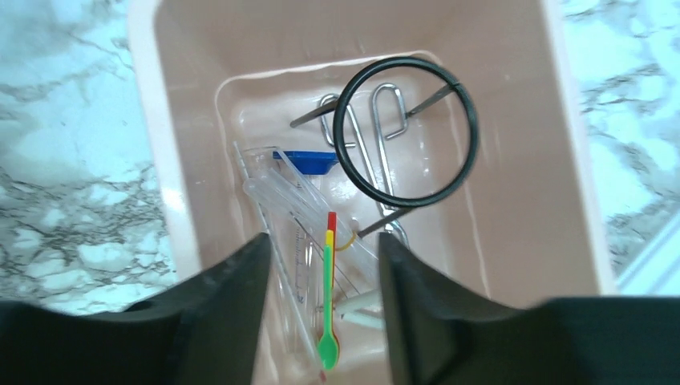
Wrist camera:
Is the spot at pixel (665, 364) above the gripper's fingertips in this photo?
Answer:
no
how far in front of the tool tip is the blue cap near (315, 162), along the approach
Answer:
109 mm
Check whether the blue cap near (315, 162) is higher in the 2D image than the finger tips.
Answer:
yes
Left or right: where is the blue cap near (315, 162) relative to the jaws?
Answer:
left
